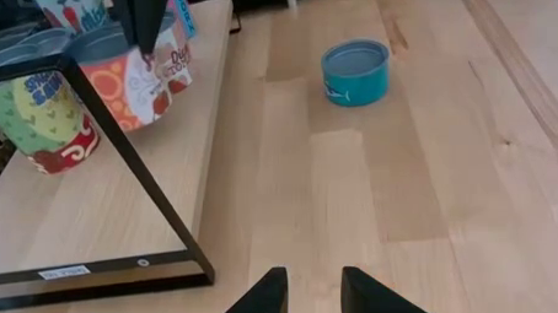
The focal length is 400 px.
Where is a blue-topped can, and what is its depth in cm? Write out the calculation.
Location: (354, 63)
Edge pixels: (323, 73), (387, 73)
Size in the image = 387 - 323 = 64 px
Real size ≈ 5.9 cm
Depth = focal length · real size / size in the image = 400 · 5.9 / 64 = 36.9 cm
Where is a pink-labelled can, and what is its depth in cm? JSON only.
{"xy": [171, 49], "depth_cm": 35.9}
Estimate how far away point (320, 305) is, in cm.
26.8
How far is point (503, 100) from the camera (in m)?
0.350
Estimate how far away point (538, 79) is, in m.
0.358
